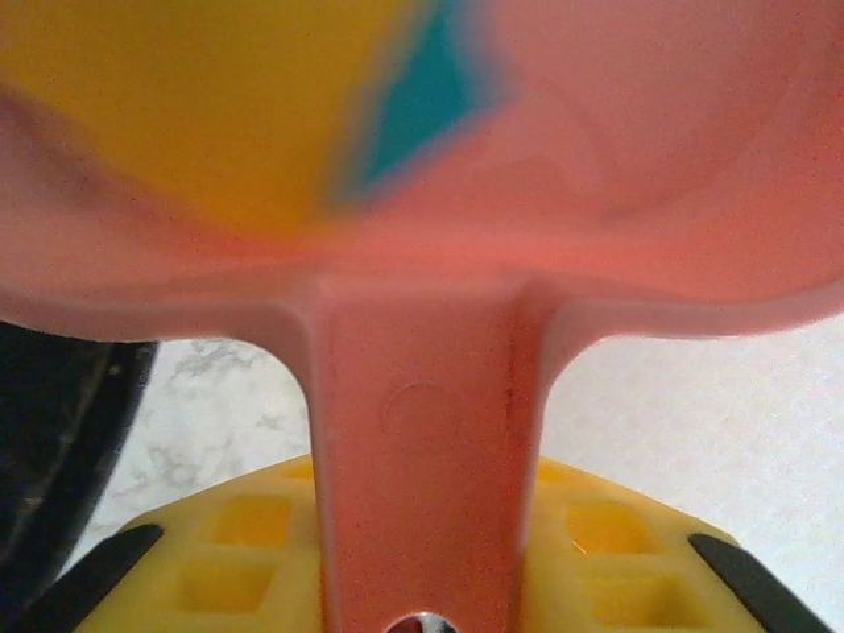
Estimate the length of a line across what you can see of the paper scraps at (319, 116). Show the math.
True size ≈ 5.9 cm
Edges: (65, 116), (464, 116)
Size in the image = 464 - 65 = 399 px
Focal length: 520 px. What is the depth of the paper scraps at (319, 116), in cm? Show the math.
Distance from the camera = focal length * true size / size in the image = 520 * 5.9 / 399 = 7.7 cm
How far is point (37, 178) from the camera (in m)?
0.070
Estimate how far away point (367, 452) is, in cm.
6.4
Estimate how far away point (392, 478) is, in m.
0.065
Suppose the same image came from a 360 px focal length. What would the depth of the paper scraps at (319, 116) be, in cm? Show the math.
Distance from the camera = focal length * true size / size in the image = 360 * 5.9 / 399 = 5.3 cm
